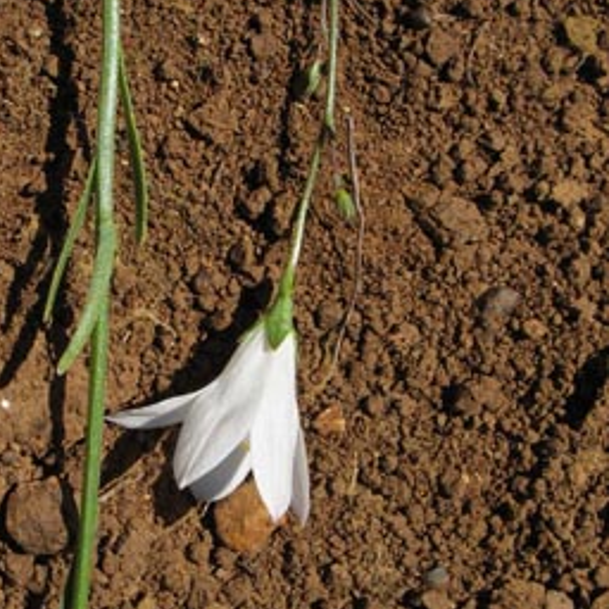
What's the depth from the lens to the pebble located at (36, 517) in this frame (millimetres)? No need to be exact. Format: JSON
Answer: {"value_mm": 216}
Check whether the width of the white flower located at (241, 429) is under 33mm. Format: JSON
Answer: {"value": true}
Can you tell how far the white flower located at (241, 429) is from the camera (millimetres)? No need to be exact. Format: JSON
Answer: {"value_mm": 203}
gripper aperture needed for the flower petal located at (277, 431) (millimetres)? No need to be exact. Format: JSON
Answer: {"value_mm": 5}
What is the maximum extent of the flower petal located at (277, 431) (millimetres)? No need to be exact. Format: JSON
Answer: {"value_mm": 18}
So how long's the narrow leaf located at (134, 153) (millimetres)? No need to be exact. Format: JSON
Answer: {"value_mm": 19}
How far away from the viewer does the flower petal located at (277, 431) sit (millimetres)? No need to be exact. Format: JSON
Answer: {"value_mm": 204}
